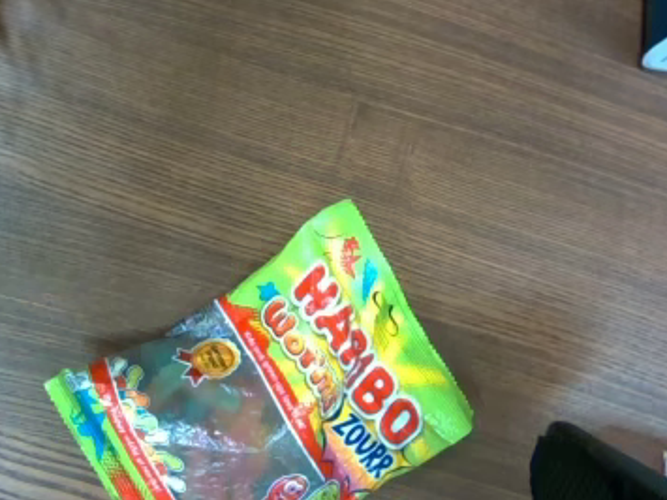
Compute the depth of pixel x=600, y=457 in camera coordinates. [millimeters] 87 mm
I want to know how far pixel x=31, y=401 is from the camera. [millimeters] 288 mm
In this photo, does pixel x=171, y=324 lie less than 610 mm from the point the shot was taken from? yes
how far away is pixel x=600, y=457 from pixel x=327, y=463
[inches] 8.6 in
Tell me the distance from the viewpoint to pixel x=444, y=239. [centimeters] 35.5 cm
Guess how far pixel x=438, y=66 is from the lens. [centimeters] 35.8 cm
